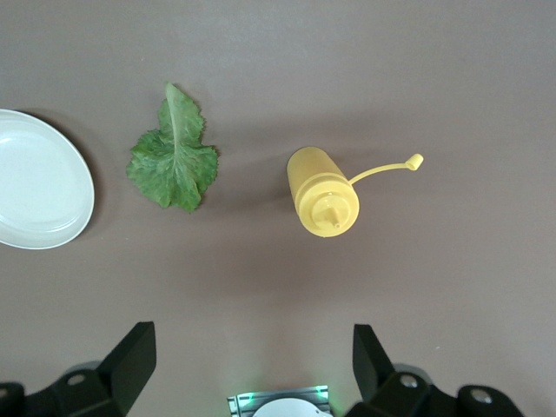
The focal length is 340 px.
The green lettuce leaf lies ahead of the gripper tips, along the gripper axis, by 31.1 cm.
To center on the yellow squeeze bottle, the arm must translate right.
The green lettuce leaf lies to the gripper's left.
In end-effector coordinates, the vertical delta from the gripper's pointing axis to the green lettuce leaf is 8.1 cm up.
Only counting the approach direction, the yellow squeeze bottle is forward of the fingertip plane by 16.9 cm.
